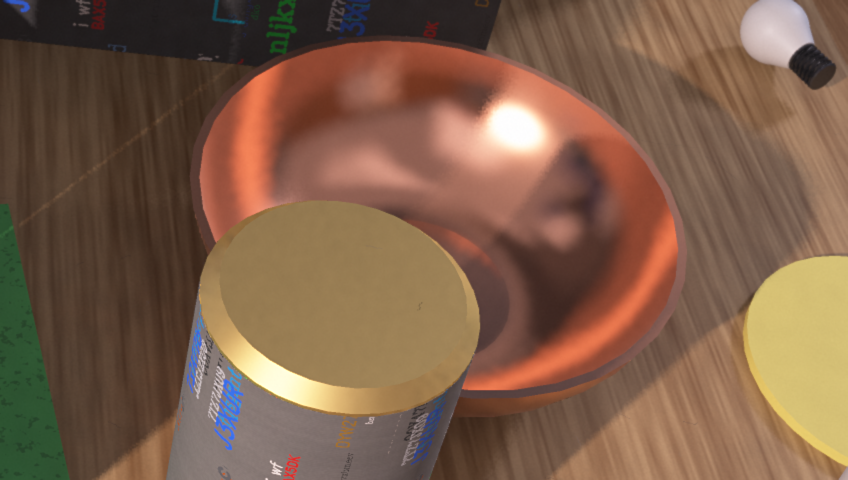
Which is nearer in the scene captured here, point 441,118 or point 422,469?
point 422,469

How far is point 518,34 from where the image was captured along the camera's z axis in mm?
667

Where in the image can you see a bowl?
(474, 184)

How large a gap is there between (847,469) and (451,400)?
0.122 meters

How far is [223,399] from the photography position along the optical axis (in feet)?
1.227

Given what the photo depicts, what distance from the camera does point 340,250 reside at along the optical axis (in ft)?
1.279

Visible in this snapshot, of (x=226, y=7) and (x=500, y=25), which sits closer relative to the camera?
(x=226, y=7)

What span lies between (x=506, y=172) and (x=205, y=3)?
0.408 ft

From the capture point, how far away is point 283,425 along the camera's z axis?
367 mm

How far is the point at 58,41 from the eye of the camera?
601mm

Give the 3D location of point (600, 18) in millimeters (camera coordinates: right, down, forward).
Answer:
(73, -92, 686)

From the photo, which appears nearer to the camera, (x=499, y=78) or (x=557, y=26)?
(x=499, y=78)

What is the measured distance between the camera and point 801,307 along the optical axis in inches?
22.99

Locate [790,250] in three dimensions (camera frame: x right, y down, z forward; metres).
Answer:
(0.135, 0.004, 0.610)

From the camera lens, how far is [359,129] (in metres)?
0.577

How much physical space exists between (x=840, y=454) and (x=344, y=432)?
23.4 centimetres

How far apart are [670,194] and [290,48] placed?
0.157 meters

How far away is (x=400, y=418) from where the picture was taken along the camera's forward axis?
0.368 m
